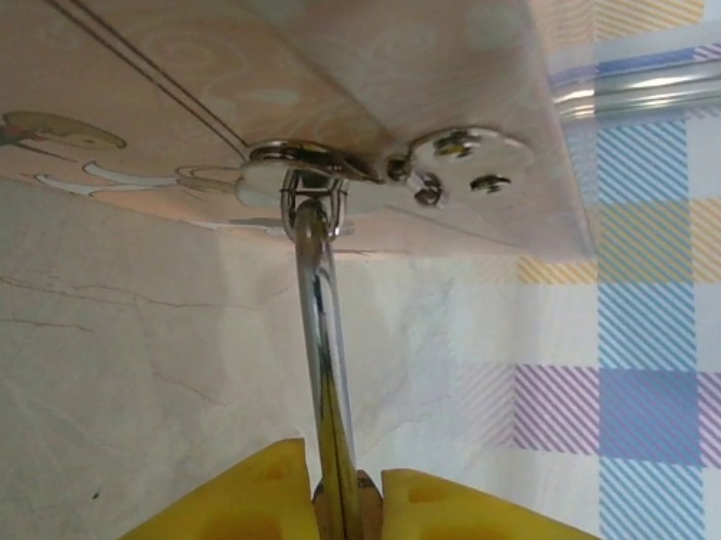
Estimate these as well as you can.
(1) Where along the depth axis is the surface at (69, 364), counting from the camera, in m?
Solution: 0.101 metres
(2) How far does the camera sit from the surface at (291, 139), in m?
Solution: 0.064 metres
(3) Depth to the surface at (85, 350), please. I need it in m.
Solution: 0.104 metres
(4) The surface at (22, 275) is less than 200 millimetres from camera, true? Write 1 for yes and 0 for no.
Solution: 1
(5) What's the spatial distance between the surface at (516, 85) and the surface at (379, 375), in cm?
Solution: 19.7 centimetres
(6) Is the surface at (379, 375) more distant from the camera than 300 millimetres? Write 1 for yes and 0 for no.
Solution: 0
